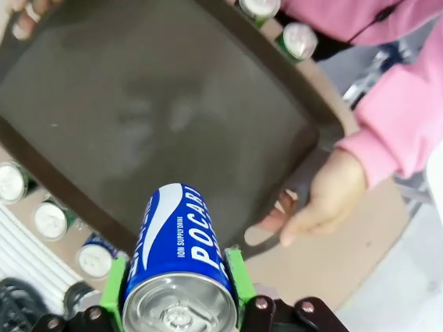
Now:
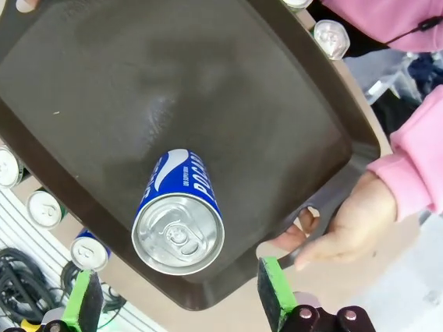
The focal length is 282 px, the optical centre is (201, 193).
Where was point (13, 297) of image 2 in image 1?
[16, 327]
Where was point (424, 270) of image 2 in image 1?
[422, 261]
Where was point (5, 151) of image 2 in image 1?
[8, 166]
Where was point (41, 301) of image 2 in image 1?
hidden
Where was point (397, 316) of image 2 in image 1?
[401, 311]
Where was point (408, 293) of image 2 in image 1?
[409, 287]
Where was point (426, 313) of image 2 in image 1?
[429, 302]
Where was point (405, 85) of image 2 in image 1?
hidden
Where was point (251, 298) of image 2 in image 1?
hidden
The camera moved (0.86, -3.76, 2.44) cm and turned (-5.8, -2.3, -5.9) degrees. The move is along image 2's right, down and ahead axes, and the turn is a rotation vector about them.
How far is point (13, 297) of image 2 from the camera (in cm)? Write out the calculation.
Same point in image 1: (16, 327)
Lens distortion: too large to triangulate
Depth by eye ≈ 64.0 cm
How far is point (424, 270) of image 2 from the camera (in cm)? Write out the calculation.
Same point in image 1: (422, 261)
Lens distortion: too large to triangulate
Depth by eye ≈ 132.4 cm
